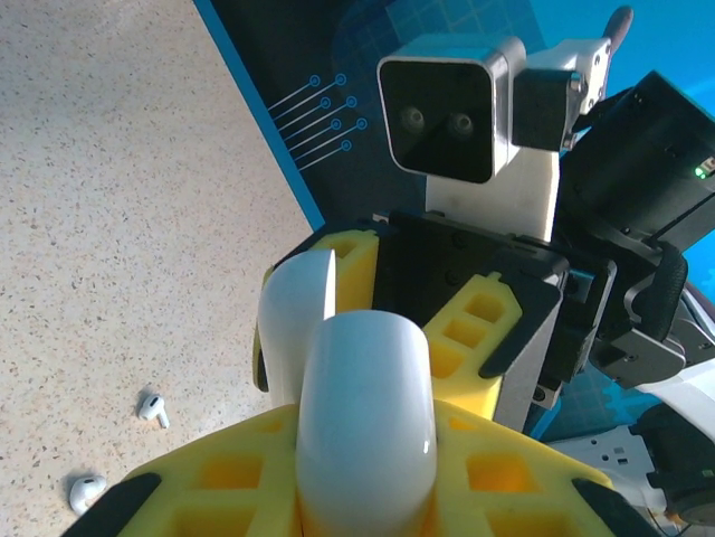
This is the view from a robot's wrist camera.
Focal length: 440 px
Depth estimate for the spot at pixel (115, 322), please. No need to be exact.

Looks like 36 centimetres.

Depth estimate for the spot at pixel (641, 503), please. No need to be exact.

Looks like 39 centimetres.

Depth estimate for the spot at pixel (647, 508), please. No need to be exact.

Looks like 39 centimetres.

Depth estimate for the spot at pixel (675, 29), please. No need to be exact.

Looks like 50 centimetres.

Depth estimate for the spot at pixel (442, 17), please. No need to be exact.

Looks like 60 centimetres.

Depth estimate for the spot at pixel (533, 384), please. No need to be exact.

Looks like 13 centimetres.

